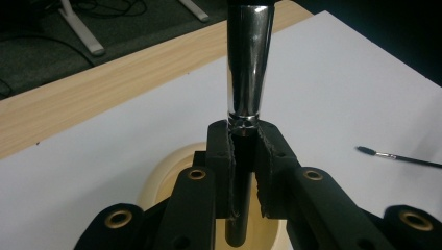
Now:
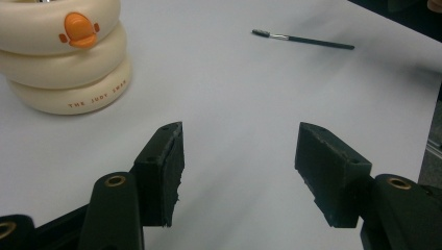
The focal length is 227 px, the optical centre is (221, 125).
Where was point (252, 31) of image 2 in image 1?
[358, 148]
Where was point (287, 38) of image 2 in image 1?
[394, 157]
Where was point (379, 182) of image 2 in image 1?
on the gripper
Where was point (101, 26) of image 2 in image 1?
out of view
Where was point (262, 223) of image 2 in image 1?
out of view
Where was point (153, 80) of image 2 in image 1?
hidden
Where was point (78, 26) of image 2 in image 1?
out of view
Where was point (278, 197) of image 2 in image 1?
out of view
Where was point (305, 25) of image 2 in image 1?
[408, 133]
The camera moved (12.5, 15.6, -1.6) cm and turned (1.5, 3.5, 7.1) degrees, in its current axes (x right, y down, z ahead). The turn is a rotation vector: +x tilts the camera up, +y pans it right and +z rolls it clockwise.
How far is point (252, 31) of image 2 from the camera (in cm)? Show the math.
Match in image 1: (358, 148)
Lens distortion: small
Corrected for the turn = (358, 148) rotated by (-1.5, -3.5, -7.1) degrees = (342, 137)
Parallax in y = 137 − 31 = 106 px
Pixels from centre = 137 − 125 = 12 px
Depth = (focal length × move down − pixels from centre × move ahead) ÷ parallax = (227 × 15.6 − 12 × (-1.6)) ÷ 106 = (3541.2 − (-19.2)) ÷ 106 = 3560.4 ÷ 106 = 33.6 cm
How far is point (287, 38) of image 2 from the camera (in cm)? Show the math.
Match in image 1: (394, 157)
Lens distortion: small
Corrected for the turn = (394, 157) rotated by (-1.5, -3.5, -7.1) degrees = (376, 142)
Parallax in y = 142 − 38 = 104 px
Pixels from centre = 142 − 125 = 17 px
Depth = (focal length × move down − pixels from centre × move ahead) ÷ parallax = (227 × 15.6 − 17 × (-1.6)) ÷ 104 = (3541.2 − (-27.2)) ÷ 104 = 3568.4 ÷ 104 = 34.3 cm
